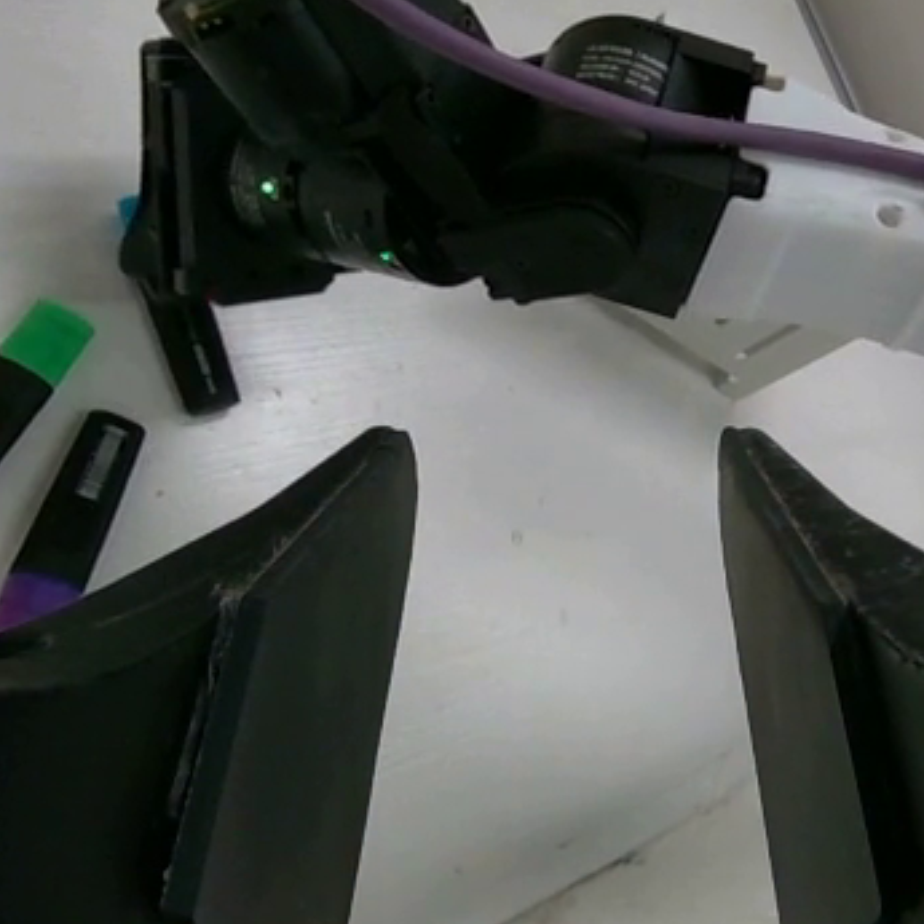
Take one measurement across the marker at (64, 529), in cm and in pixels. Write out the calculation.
Real size ≈ 2.5 cm
Edges: (37, 517), (100, 546)
Size in the image = √((100 - 37)² + (546 - 517)²) = 69 px
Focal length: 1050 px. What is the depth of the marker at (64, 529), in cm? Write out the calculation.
Distance = focal length · real size / size in the image = 1050 · 2.5 / 69 = 38.0 cm
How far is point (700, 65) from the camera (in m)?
0.316
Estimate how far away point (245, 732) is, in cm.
8.0
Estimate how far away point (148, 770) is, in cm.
6.4
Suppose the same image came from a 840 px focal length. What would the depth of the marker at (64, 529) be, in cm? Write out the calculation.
Distance = focal length · real size / size in the image = 840 · 2.5 / 69 = 30.4 cm
